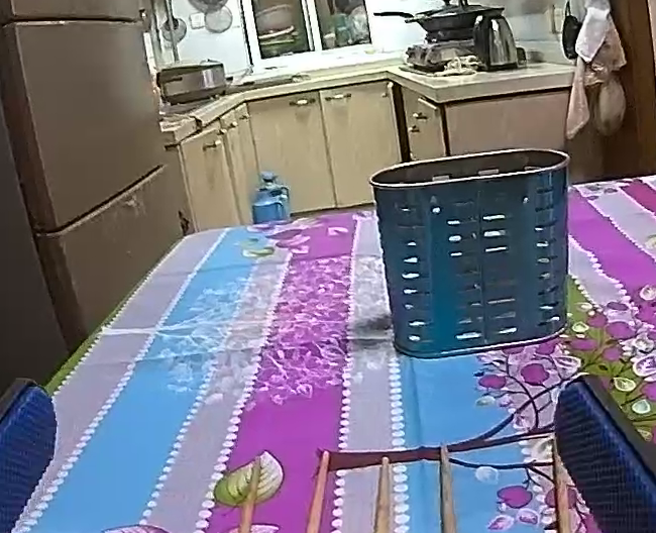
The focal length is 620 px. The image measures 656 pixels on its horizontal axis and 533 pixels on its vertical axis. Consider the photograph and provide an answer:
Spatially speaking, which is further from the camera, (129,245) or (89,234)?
(129,245)

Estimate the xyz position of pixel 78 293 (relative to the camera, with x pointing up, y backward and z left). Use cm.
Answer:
(-5.2, -99.8, 42.2)

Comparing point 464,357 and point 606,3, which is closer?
point 464,357

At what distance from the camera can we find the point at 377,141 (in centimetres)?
325.5

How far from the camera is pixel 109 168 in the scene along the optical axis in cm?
114.4

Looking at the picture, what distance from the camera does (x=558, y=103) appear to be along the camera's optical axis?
1.80 m

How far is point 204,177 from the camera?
6.871 feet

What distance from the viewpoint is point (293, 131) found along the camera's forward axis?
3.27 meters

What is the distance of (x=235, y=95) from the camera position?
3082 millimetres

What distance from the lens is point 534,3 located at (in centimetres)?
225.8

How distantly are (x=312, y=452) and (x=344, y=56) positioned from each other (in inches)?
135.19

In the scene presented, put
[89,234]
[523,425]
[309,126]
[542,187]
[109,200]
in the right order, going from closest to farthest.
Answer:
1. [523,425]
2. [542,187]
3. [89,234]
4. [109,200]
5. [309,126]

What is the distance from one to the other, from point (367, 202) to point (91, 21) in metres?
2.43

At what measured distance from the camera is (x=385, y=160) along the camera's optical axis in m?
3.29

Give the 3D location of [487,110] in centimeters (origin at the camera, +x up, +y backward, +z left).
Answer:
(46.7, -181.2, -49.2)

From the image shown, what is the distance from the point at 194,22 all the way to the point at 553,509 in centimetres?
362.2

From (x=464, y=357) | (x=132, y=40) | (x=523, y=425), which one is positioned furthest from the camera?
(x=132, y=40)

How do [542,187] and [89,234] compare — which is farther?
[89,234]

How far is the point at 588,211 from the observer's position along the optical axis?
74.0cm

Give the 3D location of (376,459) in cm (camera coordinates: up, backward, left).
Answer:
(-12.4, -38.6, -3.2)

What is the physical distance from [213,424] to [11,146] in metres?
0.70

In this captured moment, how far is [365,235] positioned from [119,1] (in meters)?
0.86

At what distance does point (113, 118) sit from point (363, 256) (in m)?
0.71
